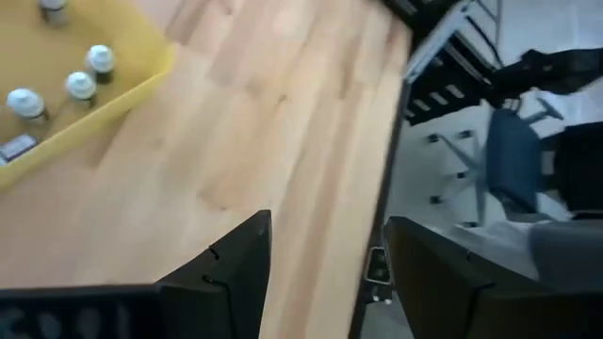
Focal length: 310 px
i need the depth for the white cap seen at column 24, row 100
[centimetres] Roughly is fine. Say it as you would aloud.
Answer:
Twenty-one centimetres
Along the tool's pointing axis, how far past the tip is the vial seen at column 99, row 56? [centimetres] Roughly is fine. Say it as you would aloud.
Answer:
Sixteen centimetres
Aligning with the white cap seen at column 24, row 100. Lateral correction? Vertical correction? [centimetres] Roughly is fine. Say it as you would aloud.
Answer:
Left twenty-one centimetres, up three centimetres
